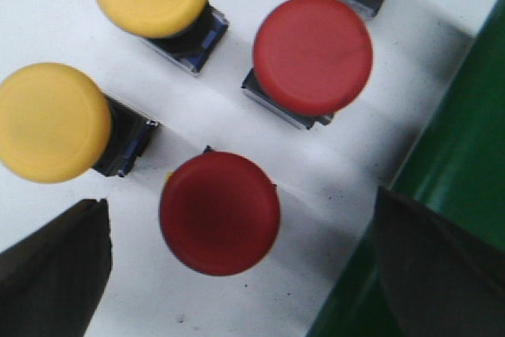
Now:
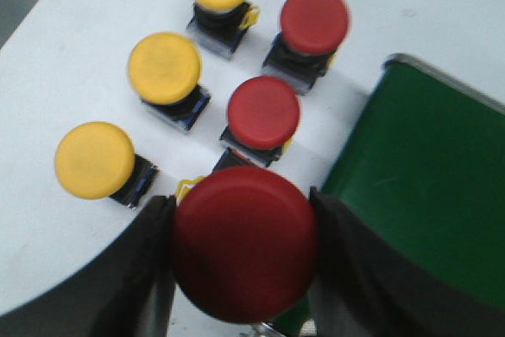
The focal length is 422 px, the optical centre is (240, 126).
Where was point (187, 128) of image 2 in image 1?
[196, 69]
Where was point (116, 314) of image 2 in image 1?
on the gripper
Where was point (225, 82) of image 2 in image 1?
[249, 4]
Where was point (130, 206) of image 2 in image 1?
[120, 175]
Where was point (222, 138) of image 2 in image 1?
[245, 86]
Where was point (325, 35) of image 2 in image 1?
out of view
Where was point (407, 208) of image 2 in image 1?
out of view
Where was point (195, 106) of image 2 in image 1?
[206, 39]
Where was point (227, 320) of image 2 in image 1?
on the gripper
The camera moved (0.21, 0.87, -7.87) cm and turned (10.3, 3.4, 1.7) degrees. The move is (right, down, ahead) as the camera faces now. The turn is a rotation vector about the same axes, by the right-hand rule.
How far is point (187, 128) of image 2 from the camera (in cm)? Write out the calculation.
Same point in image 1: (196, 69)
Lens distortion: small
Without the rotation = (196, 69) rotated by (-10.3, -3.4, -1.7) degrees = (170, 147)
Parallax in y = 147 − 128 = 19 px
Pixels from centre = 147 − 126 = 21 px
Depth = (focal length × move down − pixels from centre × move ahead) ÷ parallax = (422 × 0.87 − 21 × (-7.87)) ÷ 19 = (367.14 − (-165.27)) ÷ 19 = 532.41 ÷ 19 = 28.0 cm
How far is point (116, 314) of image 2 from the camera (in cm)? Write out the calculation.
Same point in image 1: it moves with the camera, so can't triangulate
Estimated depth ≈ 6.5 cm
